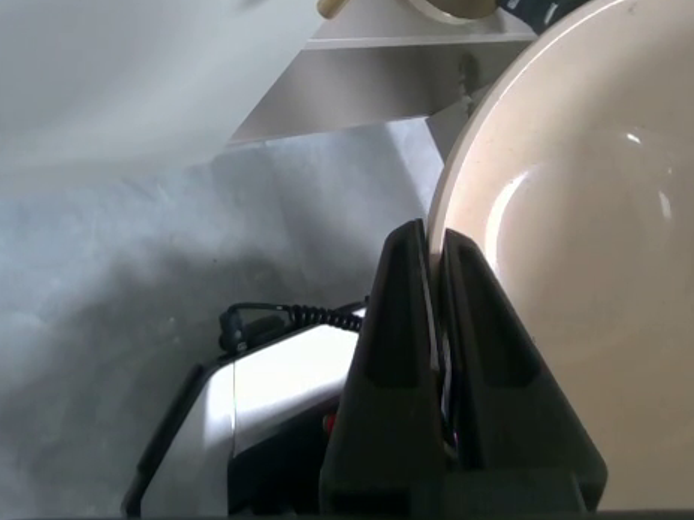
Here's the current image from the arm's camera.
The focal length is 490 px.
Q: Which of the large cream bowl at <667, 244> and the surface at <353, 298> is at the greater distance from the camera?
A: surface at <353, 298>
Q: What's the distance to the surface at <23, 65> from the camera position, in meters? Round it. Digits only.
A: 0.27
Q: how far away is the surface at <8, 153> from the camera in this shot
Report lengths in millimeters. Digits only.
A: 389
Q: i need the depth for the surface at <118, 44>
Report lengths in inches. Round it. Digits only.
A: 11
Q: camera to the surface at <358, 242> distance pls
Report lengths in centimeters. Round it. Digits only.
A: 88
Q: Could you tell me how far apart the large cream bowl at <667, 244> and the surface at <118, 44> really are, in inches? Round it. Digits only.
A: 11
